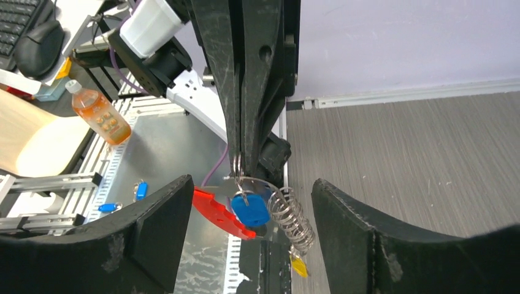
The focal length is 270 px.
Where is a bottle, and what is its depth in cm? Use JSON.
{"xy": [92, 107], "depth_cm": 66.3}
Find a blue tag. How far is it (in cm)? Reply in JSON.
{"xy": [251, 214], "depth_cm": 18.1}
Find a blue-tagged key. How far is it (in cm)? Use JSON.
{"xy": [141, 186], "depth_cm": 67.1}
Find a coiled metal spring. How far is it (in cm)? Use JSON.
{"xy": [289, 212], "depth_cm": 20.1}
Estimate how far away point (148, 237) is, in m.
0.089
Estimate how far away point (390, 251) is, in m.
0.063
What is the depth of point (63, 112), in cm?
221.7
